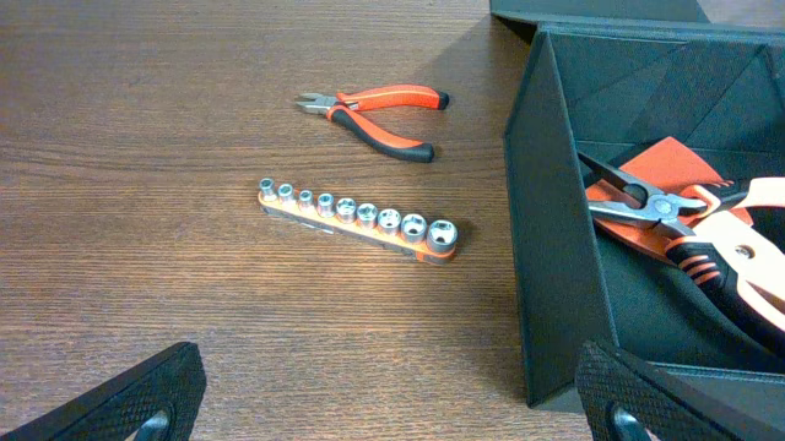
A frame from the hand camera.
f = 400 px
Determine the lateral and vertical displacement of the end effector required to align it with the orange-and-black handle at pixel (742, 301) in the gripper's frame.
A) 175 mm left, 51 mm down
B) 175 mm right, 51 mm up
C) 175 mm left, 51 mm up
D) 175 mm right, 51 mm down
D)
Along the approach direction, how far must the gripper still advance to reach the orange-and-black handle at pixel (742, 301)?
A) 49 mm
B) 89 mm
B)
